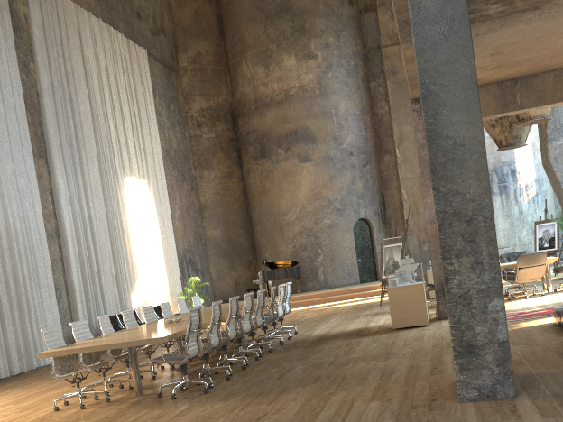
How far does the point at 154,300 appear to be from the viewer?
72.9ft

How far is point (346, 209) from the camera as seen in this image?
28348mm

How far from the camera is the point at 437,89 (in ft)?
22.1

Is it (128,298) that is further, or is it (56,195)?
(128,298)

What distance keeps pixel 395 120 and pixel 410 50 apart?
1059 cm

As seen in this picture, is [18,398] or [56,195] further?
[56,195]

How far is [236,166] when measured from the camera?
30.4m

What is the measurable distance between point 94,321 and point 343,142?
13.2 metres

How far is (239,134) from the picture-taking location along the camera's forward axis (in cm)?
3038

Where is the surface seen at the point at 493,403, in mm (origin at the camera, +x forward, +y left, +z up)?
(6360, -1703, -1541)

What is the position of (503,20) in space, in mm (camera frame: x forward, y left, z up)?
(10235, -2618, 2227)

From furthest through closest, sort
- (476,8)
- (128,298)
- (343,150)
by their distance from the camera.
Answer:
(343,150) → (128,298) → (476,8)

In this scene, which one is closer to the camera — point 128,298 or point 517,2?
point 517,2

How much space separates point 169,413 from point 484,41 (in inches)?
255

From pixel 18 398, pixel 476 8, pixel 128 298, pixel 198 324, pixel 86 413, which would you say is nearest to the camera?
pixel 476 8

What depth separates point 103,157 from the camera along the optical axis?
20.6m

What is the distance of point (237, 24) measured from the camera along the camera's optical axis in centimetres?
2962

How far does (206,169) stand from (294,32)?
18.4ft

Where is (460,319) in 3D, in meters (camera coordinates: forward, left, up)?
(6.60, -1.47, -0.90)

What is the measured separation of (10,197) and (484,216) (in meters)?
11.4

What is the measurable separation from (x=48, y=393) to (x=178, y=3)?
21.2 meters

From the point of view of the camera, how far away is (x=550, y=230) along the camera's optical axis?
22.9 meters

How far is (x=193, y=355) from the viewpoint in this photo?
9286 millimetres
